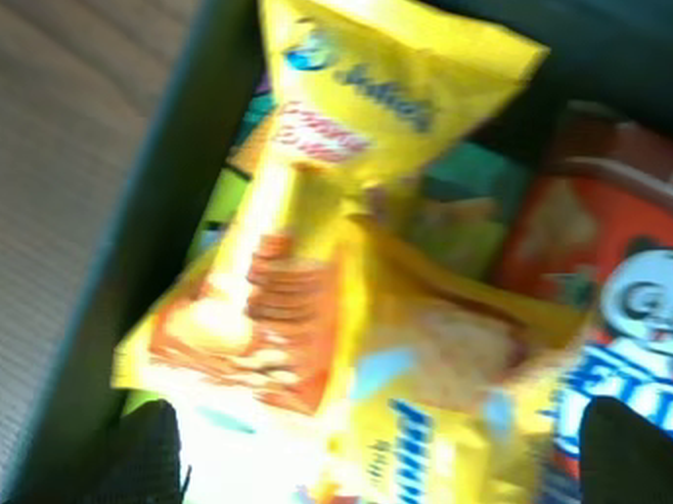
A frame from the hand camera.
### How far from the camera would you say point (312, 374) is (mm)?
150 millimeters

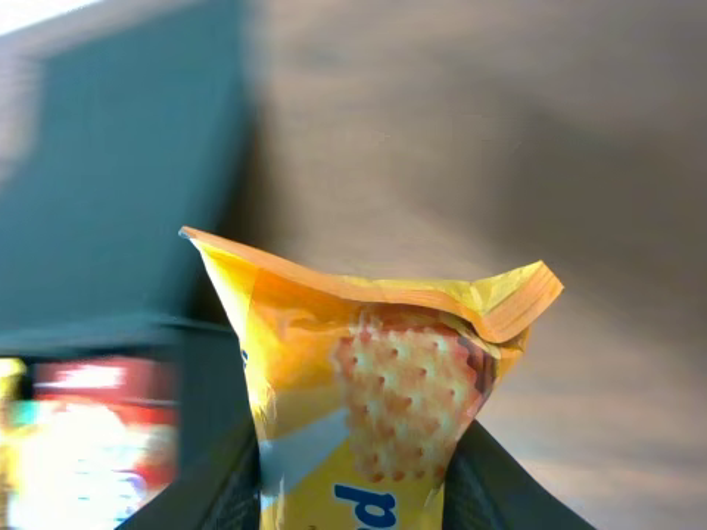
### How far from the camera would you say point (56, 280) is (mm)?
224 millimeters

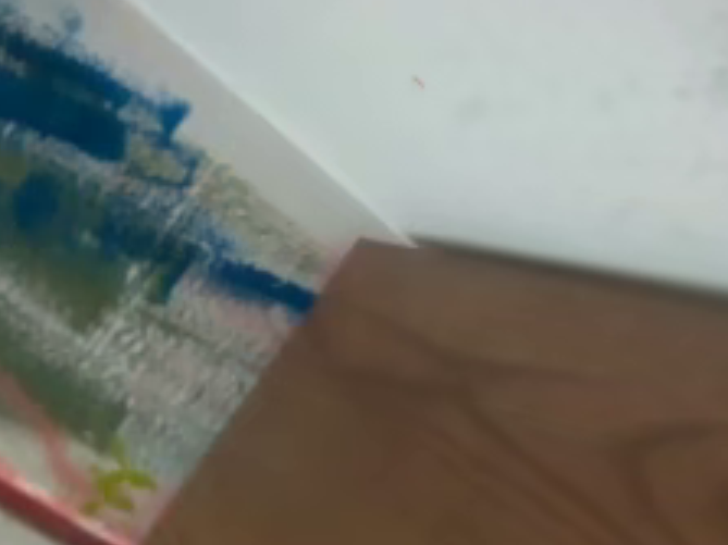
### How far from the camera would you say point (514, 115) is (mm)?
663 millimeters

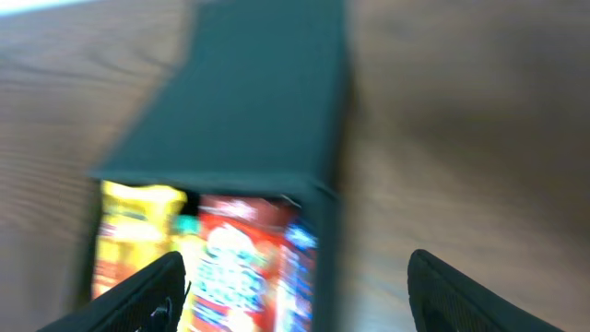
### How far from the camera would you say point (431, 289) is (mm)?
76 millimeters

